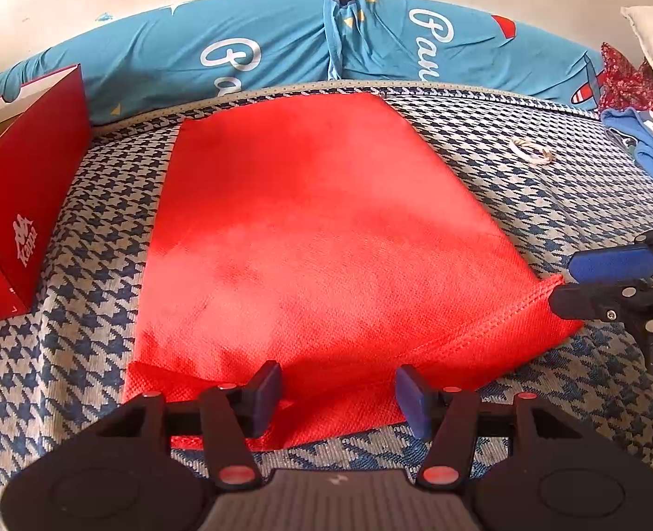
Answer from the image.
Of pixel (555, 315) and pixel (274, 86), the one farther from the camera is pixel (274, 86).
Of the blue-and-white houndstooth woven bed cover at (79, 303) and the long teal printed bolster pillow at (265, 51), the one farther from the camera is the long teal printed bolster pillow.
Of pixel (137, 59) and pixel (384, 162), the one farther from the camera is pixel (137, 59).
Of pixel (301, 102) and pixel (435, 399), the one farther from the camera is pixel (301, 102).
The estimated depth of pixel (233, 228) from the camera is 23 cm.
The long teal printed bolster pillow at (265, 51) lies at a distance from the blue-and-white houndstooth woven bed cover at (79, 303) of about 40 cm.
